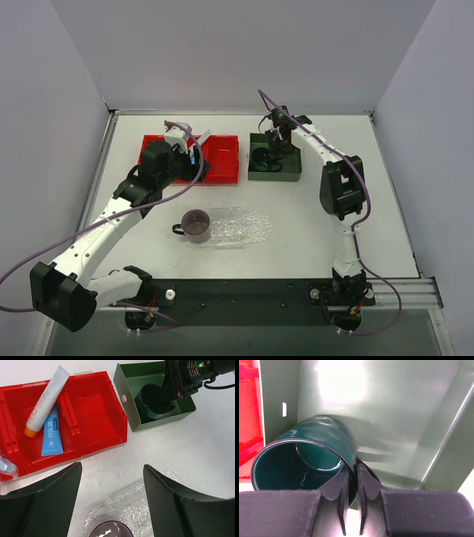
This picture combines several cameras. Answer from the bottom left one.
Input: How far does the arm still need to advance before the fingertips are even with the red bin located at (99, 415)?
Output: 25.0 cm
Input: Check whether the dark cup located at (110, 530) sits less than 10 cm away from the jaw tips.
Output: nope
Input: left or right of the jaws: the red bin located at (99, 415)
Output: left
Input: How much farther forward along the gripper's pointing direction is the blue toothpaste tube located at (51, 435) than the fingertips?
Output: 14.6 cm
